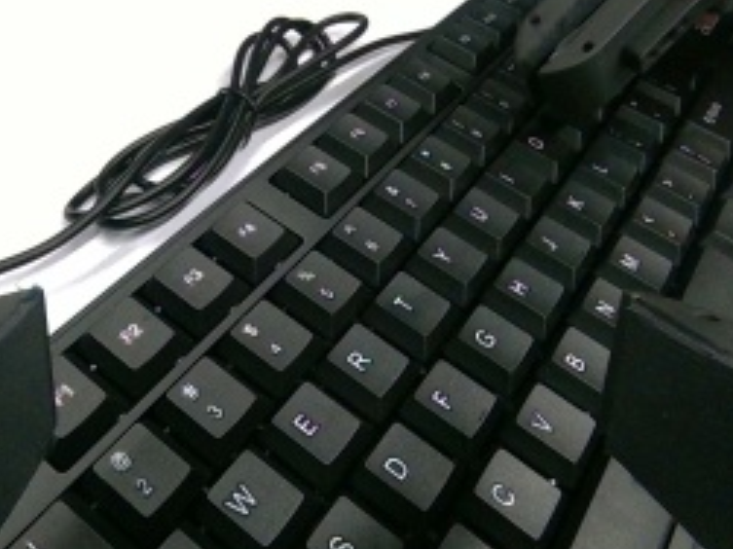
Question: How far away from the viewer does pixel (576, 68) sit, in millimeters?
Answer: Somewhere near 172mm.

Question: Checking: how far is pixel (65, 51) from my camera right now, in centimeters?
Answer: About 21.2cm.

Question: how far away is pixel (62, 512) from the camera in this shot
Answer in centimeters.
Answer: I'd estimate 10.4cm.

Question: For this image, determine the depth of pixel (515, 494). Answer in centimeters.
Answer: About 12.8cm from the camera.

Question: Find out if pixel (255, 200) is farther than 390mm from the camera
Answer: Nope

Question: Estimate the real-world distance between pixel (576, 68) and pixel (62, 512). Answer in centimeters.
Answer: Close to 15.8cm.

